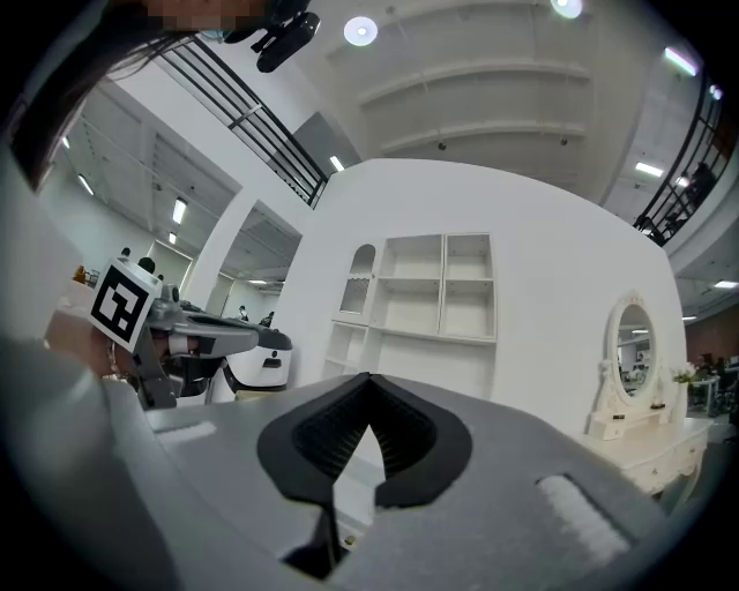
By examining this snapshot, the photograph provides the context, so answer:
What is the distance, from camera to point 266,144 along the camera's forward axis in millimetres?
1842

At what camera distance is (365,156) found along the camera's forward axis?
3.42 metres

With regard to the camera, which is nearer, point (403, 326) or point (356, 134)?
point (403, 326)

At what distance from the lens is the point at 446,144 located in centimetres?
335.3

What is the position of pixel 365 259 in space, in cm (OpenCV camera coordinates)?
(-2.9, -21.5, 120.1)

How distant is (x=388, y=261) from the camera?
122.7cm

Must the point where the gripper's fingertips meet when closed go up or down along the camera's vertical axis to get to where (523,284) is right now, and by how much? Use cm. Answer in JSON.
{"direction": "up", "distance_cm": 8.6}

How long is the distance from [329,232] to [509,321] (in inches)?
73.76

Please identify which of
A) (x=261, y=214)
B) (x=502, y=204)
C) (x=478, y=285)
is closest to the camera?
(x=478, y=285)

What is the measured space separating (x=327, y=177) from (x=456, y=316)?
2.96m

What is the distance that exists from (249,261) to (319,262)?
3.40 metres

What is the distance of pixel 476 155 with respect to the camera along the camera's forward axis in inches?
121.27

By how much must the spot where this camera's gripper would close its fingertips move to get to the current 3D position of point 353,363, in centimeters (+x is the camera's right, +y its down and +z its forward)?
(-10.3, 46.3, 106.1)

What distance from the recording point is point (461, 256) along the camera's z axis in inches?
44.99

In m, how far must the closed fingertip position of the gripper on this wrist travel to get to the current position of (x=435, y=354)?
1.05

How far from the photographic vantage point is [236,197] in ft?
4.60

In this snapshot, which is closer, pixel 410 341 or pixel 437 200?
pixel 410 341

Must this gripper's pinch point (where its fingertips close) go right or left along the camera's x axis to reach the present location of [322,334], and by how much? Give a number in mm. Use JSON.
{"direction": "left", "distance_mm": 394}

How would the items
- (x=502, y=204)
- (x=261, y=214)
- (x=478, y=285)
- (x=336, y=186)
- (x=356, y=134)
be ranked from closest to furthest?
(x=478, y=285), (x=502, y=204), (x=261, y=214), (x=336, y=186), (x=356, y=134)

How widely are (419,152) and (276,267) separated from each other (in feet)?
15.09

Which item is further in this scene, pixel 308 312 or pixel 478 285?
pixel 308 312

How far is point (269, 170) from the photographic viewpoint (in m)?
1.66

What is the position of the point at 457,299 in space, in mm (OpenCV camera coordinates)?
(571, 63, 1055)

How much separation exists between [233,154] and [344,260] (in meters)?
1.68

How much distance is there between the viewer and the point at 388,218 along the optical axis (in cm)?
157.4

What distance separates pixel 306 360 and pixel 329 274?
2.723 ft

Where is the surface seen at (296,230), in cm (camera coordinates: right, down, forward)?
(-95.9, -78.0, 211.2)
